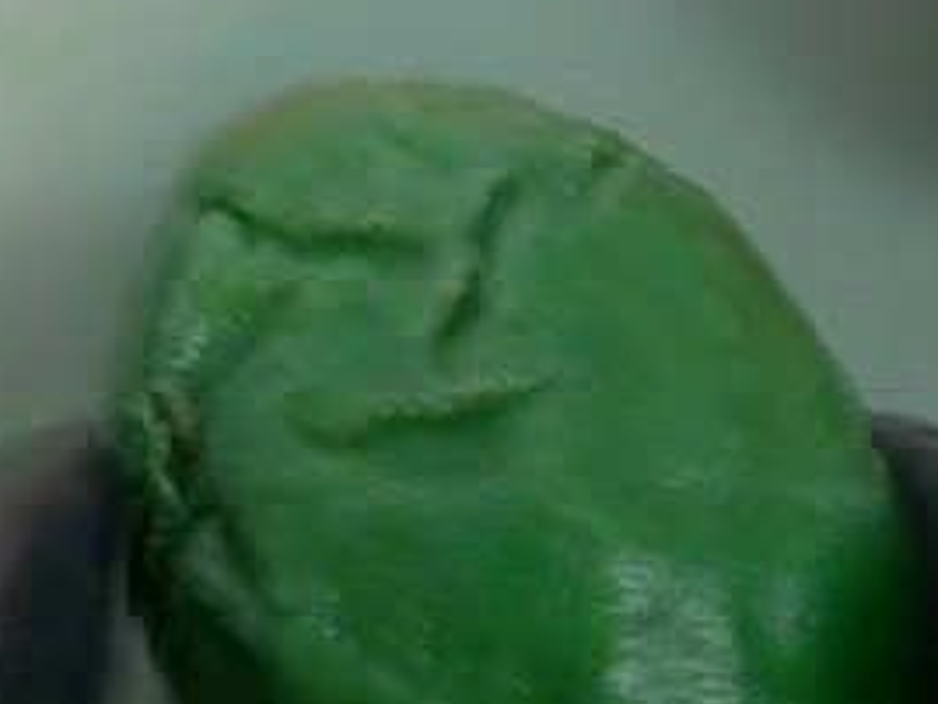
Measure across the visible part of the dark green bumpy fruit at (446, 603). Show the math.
Physical size ≈ 4.6 cm
Edge pixels: (177, 698), (874, 452)
Apparent size = sqrt((874 - 177)^2 + (698 - 452)^2) = 739 px
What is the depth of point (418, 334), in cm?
8.3
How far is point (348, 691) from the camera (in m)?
0.07
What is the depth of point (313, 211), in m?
0.09
